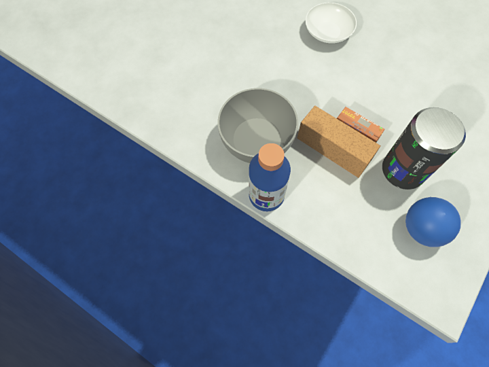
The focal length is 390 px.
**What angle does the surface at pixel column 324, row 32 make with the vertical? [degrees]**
90°.

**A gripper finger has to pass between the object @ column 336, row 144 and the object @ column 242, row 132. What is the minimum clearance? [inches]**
0.2 in.

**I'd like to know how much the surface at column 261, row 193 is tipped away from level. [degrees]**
90°.

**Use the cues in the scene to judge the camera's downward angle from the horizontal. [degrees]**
67°.

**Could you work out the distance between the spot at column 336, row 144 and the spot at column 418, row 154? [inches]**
4.4 in.

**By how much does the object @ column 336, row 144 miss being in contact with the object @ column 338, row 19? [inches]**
5.9 in.

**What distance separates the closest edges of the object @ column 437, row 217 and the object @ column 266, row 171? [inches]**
6.5 in.

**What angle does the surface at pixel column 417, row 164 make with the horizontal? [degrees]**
90°.

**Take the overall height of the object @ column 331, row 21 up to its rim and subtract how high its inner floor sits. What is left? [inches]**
0.9 in.

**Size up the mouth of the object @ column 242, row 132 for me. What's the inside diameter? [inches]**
4.3 in.

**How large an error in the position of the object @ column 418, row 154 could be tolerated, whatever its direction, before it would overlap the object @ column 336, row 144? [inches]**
0.6 in.

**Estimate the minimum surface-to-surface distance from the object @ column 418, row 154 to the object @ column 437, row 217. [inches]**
1.0 in.

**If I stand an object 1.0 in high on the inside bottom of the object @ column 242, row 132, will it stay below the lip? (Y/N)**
Y.

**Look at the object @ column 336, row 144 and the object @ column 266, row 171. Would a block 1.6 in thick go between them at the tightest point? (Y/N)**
Y.

